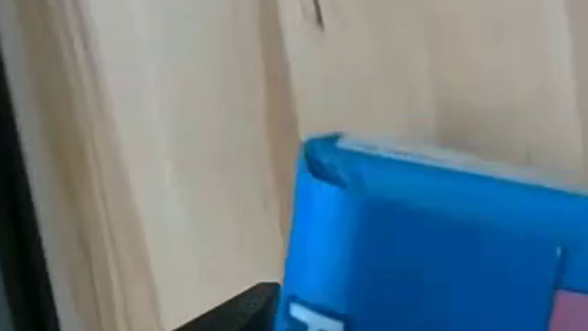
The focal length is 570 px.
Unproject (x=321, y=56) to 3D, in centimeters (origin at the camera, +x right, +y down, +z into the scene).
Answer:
(0.9, -3.4, 18.2)

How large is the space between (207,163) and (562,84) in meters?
0.12

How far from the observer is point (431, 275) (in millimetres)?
57

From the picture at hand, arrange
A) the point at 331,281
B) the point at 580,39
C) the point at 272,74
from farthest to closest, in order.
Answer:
the point at 272,74 > the point at 580,39 > the point at 331,281

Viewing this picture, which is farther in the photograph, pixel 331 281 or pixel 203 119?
pixel 203 119

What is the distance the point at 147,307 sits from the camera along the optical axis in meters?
0.20

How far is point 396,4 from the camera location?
0.17 meters

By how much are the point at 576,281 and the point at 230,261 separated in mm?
149

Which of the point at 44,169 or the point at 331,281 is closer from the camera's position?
the point at 331,281

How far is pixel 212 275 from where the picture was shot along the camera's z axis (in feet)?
0.64

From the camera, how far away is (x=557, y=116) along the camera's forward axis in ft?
0.53

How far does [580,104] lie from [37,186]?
0.18 meters

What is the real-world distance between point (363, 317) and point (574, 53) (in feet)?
0.45

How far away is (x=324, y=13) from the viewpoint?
0.593 ft

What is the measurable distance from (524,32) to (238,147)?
9.6 centimetres

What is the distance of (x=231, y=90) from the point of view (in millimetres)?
190

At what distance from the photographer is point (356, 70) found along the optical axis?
0.18m

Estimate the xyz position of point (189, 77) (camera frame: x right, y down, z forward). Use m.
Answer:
(-0.032, -0.028, 0.194)

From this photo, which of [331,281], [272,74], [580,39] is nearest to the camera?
[331,281]

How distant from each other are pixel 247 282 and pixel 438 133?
0.260ft

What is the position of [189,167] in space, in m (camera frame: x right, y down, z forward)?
(-0.033, 0.001, 0.195)

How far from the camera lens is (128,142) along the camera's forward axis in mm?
200
